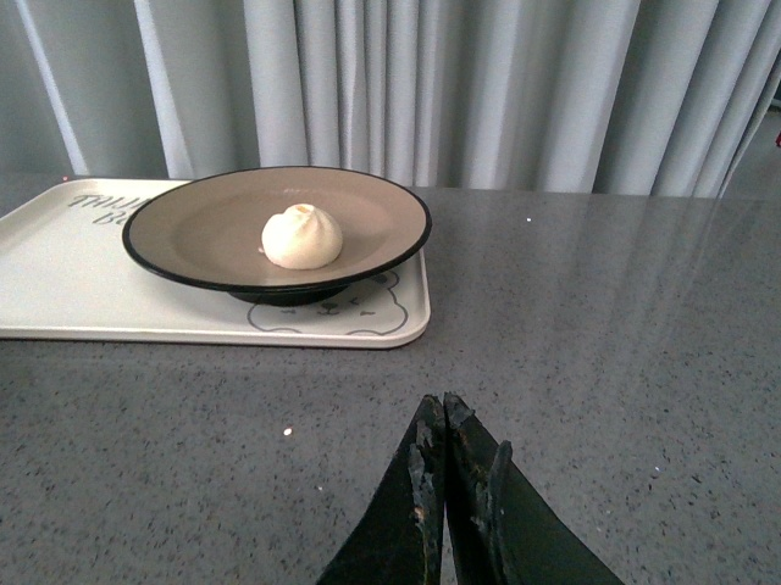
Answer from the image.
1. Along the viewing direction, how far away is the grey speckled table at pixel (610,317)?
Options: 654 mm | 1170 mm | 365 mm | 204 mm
365 mm
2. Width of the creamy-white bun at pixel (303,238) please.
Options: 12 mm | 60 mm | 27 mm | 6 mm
60 mm
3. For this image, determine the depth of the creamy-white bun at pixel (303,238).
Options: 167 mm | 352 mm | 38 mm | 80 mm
352 mm
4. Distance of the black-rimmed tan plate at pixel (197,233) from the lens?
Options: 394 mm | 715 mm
394 mm
